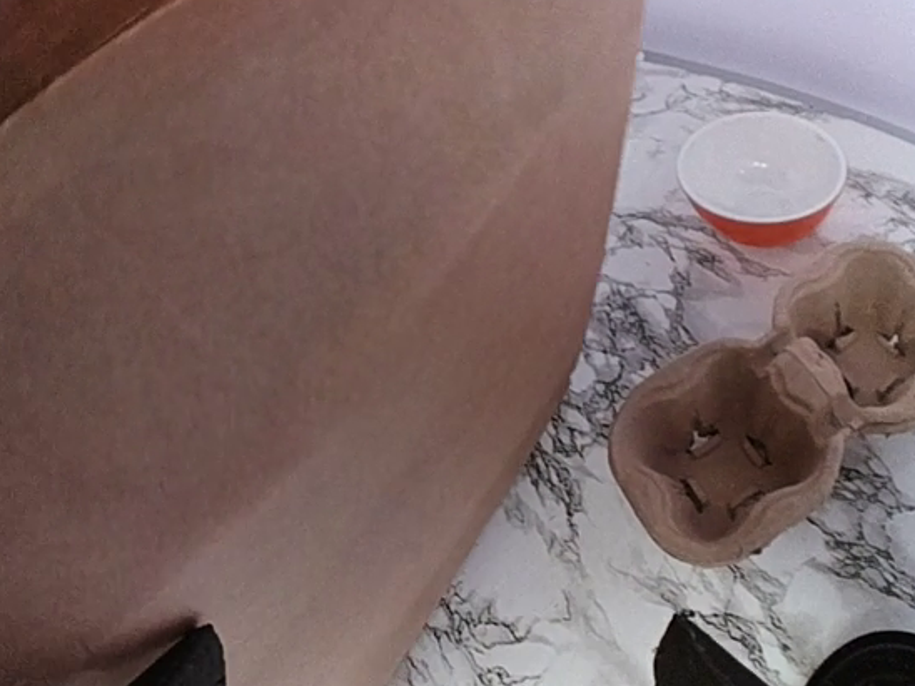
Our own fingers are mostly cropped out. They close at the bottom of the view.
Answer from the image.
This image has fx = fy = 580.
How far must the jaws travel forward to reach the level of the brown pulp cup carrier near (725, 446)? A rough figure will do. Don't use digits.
eighteen centimetres
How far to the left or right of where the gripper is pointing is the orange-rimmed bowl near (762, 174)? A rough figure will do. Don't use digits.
twenty-four centimetres to the right
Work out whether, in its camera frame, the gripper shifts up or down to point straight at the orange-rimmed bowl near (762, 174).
up
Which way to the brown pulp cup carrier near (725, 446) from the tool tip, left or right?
right
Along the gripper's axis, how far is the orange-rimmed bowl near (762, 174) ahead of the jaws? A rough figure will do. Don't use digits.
thirty-two centimetres
